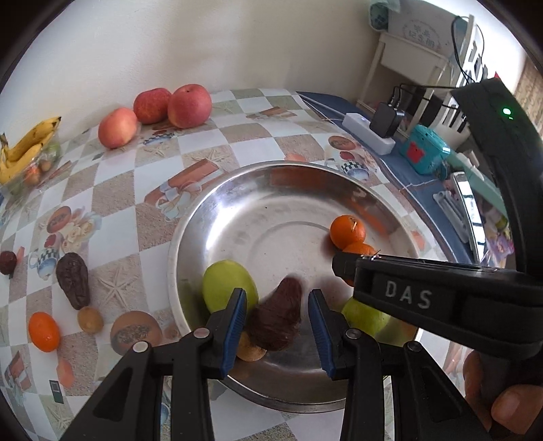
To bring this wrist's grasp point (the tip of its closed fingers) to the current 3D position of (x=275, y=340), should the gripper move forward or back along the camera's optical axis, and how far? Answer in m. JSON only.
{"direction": "back", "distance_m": 0.032}

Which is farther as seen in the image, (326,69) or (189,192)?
(326,69)

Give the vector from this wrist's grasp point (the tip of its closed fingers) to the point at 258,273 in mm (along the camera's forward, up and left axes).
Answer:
(49, 5, 14)

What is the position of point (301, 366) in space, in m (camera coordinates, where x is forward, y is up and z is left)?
(0.140, -0.100, -0.021)

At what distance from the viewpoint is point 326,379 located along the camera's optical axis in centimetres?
12.9

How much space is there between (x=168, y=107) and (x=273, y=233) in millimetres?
270

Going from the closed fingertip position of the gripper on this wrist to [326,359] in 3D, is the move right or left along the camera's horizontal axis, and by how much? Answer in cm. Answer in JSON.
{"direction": "right", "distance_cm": 2.0}

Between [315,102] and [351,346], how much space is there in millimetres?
507

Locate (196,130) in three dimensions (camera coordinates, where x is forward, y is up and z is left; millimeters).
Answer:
(281, 172, 125)

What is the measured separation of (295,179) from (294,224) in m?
0.051

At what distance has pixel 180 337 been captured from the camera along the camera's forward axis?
0.138m

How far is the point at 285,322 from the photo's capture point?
102mm

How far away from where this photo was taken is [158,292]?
6.05 inches

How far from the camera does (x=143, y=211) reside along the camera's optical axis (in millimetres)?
191

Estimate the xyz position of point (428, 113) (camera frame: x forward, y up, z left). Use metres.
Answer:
(0.340, 0.309, -0.378)

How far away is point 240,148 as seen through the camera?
0.840ft

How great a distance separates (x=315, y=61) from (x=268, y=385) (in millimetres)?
643

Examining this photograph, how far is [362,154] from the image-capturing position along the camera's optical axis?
300mm

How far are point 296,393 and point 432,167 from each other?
45.1 centimetres

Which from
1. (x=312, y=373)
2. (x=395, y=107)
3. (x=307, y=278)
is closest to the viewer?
(x=312, y=373)

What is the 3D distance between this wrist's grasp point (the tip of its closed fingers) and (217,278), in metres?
0.040

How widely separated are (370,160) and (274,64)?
34.4 centimetres

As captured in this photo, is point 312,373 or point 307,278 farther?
point 307,278

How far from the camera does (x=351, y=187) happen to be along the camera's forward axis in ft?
0.724

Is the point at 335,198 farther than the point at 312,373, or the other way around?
the point at 335,198

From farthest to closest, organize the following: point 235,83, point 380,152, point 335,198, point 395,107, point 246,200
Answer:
point 235,83
point 380,152
point 395,107
point 335,198
point 246,200

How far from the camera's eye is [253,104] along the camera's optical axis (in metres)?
0.360
